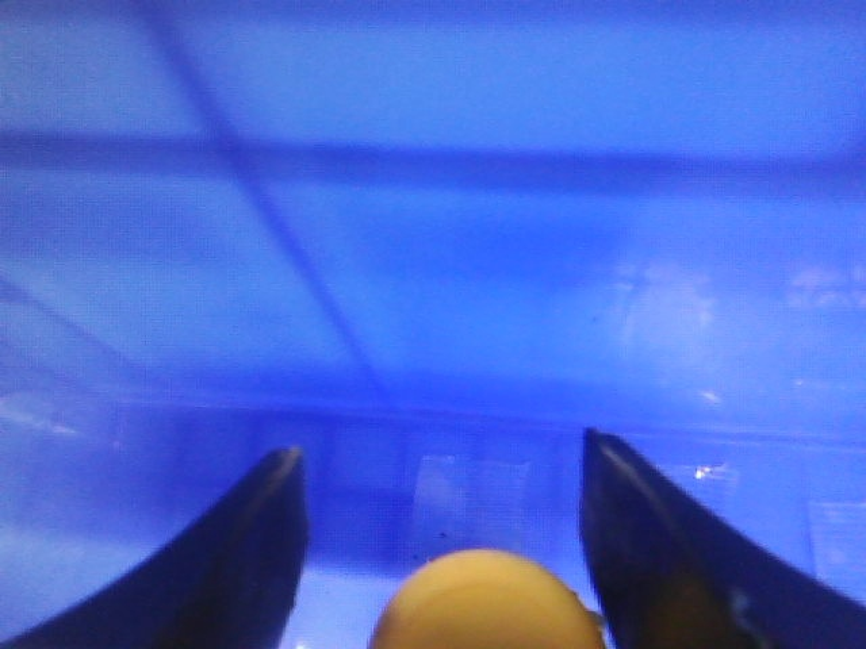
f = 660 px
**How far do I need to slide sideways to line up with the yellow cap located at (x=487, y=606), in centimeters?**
Maybe 0.6cm to the right.

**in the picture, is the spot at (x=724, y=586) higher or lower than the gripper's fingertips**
The spot at (x=724, y=586) is lower in the picture.

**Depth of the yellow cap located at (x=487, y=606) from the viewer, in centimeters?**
It's roughly 10.4cm from the lens.

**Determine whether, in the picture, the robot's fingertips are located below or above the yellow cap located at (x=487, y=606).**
The robot's fingertips appear above the yellow cap located at (x=487, y=606) in the picture.

